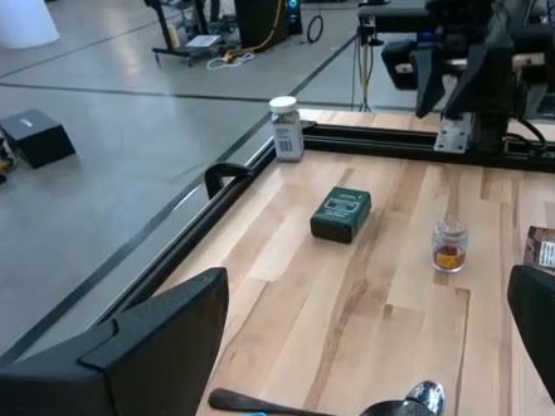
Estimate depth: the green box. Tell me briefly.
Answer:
Around 548 mm.
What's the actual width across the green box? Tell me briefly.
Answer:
About 63 mm.
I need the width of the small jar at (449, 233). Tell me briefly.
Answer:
Maybe 39 mm.
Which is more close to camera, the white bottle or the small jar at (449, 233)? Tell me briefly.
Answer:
The nearer one is the small jar.
